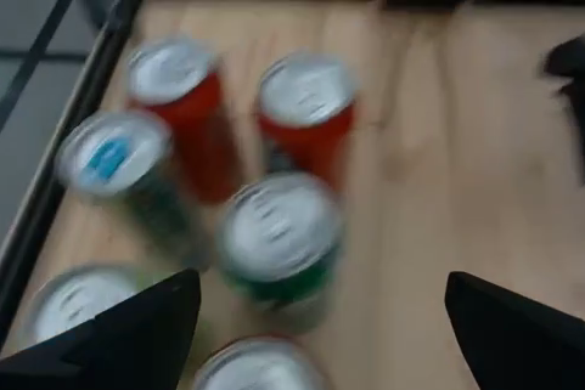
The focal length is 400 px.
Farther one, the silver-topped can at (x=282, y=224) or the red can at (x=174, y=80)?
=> The red can.
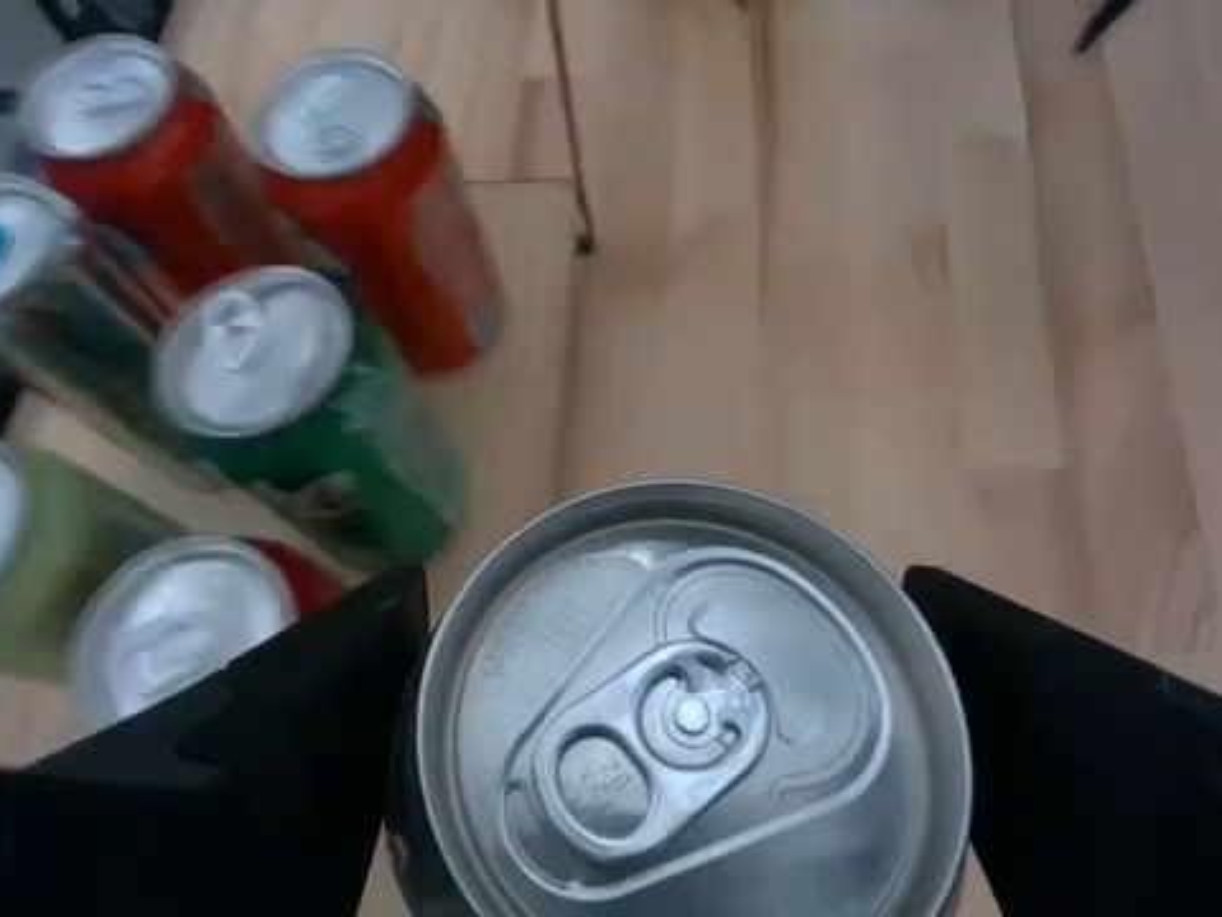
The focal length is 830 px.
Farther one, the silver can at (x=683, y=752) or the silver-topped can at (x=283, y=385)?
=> The silver-topped can.
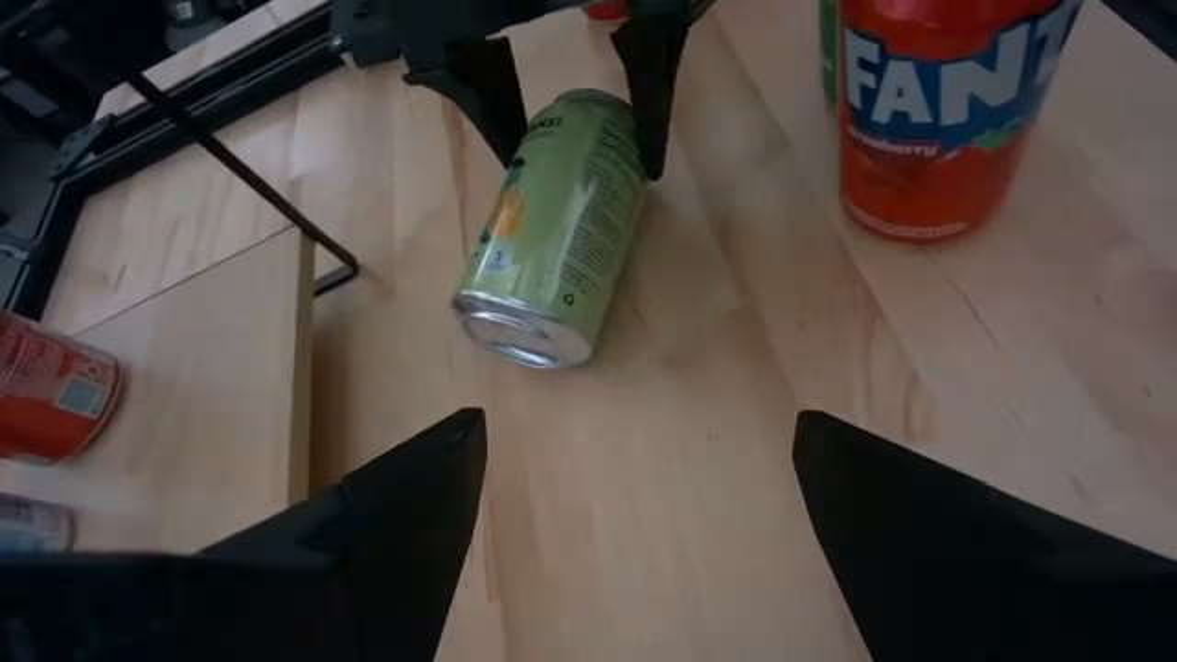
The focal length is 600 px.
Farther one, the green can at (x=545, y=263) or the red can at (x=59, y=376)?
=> The red can.
